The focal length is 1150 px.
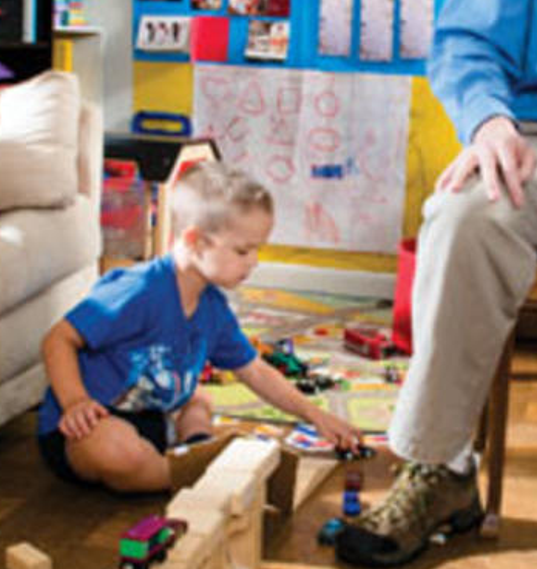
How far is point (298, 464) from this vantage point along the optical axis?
6.54 ft

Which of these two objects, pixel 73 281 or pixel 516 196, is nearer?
pixel 516 196

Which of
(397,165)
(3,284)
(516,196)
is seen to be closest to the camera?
(516,196)

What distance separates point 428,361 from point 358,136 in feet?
7.13

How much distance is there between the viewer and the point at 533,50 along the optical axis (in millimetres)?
1960

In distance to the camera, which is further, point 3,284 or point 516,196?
point 3,284

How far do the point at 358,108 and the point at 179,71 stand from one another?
25.4 inches

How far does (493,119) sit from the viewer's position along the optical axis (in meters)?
1.80

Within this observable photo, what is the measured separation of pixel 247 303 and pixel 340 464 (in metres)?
1.49

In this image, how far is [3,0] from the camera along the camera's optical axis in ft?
11.2

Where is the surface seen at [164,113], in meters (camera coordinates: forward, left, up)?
(3.98, 0.36, 0.59)

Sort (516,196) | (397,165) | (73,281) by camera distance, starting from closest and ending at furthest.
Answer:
(516,196) → (73,281) → (397,165)

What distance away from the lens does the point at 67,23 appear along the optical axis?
3.81 m

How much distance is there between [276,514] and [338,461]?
306 millimetres

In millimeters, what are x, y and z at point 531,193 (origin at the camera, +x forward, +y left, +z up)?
(1750, -406, 140)

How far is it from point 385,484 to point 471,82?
2.42 ft

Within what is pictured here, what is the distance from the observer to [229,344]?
2.05 m

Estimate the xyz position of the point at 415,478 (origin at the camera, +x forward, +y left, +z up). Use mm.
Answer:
(1789, -230, -303)

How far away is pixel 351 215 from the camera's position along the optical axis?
3851mm

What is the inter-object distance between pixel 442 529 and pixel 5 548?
676 mm

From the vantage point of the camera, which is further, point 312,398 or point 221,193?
point 312,398

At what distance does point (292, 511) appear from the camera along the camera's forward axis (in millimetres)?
1916

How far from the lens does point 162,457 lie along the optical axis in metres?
1.93
